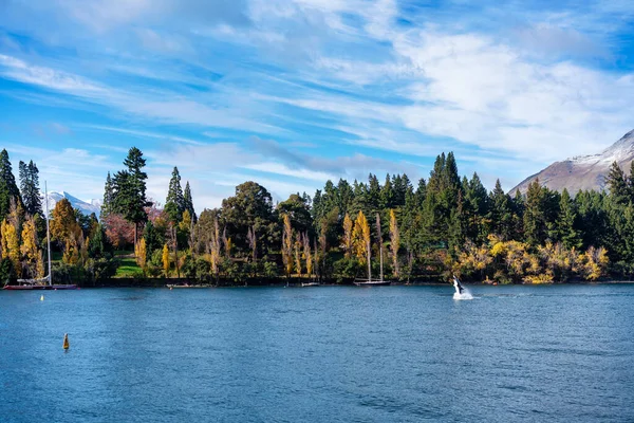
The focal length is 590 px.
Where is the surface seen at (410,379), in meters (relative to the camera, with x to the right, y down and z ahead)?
(5.89, 10.56, 37.50)

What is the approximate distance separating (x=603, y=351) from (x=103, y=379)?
3684 centimetres

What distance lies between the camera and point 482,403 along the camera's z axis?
32.2 meters

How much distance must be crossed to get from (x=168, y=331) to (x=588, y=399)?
4016cm

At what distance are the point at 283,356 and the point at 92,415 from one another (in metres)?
16.8

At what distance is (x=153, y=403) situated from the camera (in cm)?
3341

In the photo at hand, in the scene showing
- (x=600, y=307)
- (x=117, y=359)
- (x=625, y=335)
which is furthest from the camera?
(x=600, y=307)

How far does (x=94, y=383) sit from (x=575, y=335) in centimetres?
4107

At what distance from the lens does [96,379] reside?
39.0 meters

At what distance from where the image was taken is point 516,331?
5688 centimetres

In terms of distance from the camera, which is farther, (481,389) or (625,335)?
(625,335)

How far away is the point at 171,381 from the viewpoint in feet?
125

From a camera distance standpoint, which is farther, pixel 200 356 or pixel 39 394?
pixel 200 356

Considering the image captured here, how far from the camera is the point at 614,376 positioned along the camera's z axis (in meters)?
37.3

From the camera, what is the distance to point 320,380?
37.7 m

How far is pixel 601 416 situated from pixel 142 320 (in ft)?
168

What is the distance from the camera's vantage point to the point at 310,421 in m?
29.7

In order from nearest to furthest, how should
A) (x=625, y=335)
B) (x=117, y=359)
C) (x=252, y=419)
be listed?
(x=252, y=419) < (x=117, y=359) < (x=625, y=335)

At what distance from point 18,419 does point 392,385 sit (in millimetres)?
20685

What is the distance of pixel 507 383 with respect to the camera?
3622 cm

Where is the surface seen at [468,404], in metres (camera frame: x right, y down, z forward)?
(8.18, 10.40, 32.09)

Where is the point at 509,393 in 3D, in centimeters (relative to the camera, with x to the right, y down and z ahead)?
(1097, 1037, 3384)

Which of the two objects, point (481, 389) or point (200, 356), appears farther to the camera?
point (200, 356)
